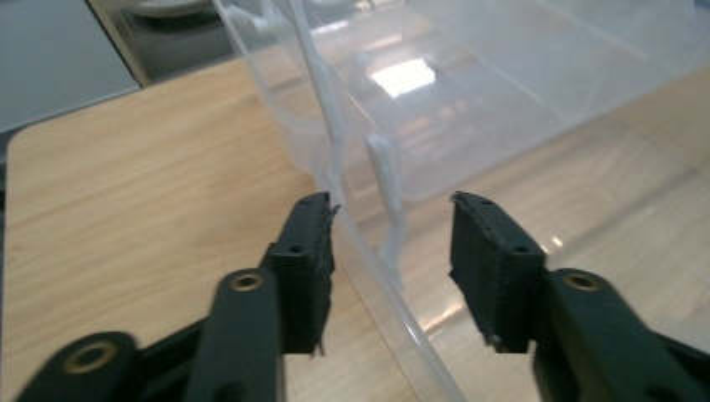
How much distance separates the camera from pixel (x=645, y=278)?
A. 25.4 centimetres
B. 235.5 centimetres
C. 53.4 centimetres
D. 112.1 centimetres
A. 25.4 centimetres
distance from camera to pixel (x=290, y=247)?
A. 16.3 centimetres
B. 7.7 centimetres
B. 7.7 centimetres
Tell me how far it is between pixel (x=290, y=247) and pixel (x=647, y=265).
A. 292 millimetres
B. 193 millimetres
A. 292 millimetres
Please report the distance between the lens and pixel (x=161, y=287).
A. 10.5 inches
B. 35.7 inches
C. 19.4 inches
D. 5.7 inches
A. 10.5 inches
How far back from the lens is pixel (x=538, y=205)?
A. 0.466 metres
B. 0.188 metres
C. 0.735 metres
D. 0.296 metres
D. 0.296 metres
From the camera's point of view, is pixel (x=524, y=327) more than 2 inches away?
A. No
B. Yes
B. Yes
